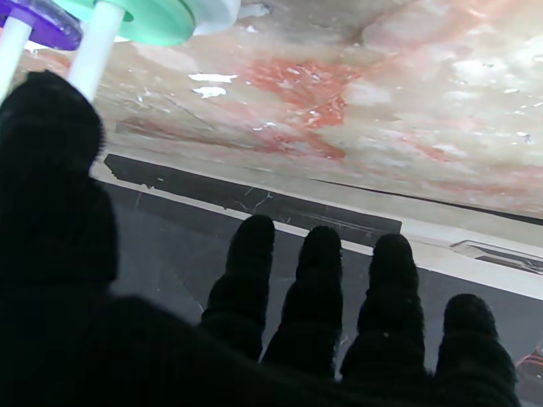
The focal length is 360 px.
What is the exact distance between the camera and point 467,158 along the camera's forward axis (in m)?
0.288

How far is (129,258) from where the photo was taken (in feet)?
2.173

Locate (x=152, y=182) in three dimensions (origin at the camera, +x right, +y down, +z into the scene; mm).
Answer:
(-233, -42, 704)

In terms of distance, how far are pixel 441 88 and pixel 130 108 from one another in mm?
330

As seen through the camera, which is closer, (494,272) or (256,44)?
(256,44)

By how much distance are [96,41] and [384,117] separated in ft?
0.604

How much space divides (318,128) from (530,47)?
0.177 meters

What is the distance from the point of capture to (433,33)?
146mm

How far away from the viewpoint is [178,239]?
642 millimetres

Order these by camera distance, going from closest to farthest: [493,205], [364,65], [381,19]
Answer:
[381,19] < [364,65] < [493,205]

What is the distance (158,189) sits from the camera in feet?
2.278

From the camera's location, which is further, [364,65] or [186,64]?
[186,64]

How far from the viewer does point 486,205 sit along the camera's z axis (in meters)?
0.452

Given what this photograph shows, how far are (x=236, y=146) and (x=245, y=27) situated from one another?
296 millimetres

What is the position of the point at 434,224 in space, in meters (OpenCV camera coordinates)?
(0.232, 0.029, 0.504)

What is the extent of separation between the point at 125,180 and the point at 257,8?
2.100 ft

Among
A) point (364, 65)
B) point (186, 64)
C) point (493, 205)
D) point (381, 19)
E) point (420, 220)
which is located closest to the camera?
point (381, 19)

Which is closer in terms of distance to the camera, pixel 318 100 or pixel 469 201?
pixel 318 100

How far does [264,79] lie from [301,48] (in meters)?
0.053

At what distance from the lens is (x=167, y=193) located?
688 mm

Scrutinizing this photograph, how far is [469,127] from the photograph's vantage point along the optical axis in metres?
0.230

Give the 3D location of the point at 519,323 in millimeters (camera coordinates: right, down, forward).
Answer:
(303, 146, 433)

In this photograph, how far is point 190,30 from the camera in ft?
0.472
